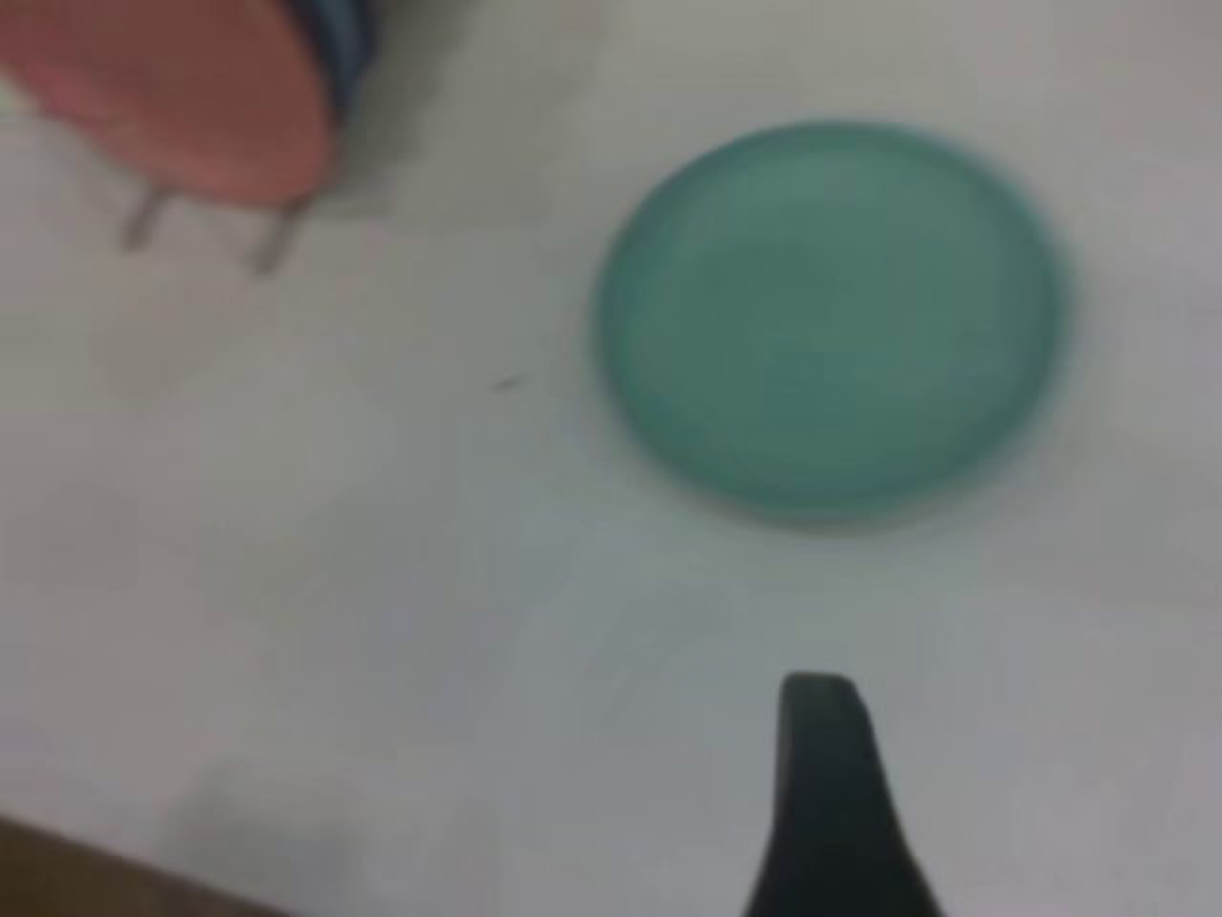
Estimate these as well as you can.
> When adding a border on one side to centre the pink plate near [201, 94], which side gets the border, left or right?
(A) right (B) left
(B) left
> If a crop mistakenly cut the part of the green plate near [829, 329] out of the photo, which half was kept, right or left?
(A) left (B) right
(A) left
